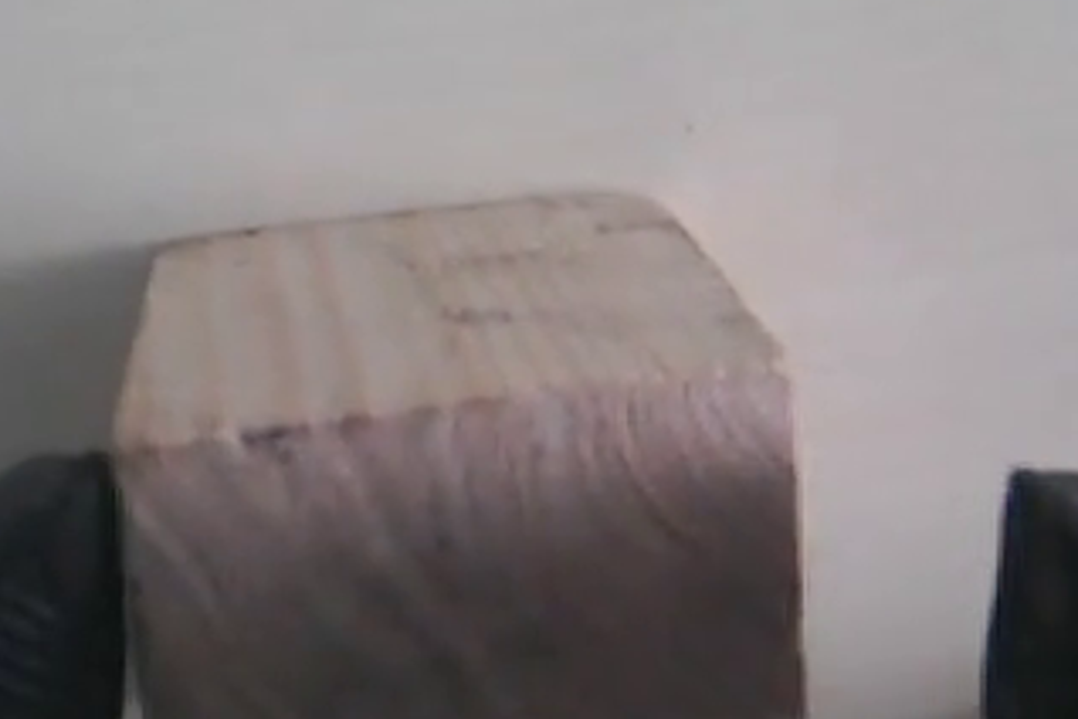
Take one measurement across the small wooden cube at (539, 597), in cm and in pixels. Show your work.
True size ≈ 4.9 cm
Opposite edges: (136, 642), (796, 570)
Size in the image = √((796 - 136)² + (642 - 570)²) = 664 px
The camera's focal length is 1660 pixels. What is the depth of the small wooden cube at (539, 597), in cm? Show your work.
Distance = focal length × true size / size in the image = 1660 × 4.9 / 664 = 12.3 cm
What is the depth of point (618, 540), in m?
0.126
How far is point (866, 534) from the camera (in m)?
0.187
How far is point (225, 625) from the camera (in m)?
0.121
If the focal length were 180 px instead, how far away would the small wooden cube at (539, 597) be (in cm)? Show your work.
Distance = focal length × true size / size in the image = 180 × 4.9 / 664 = 1.3 cm
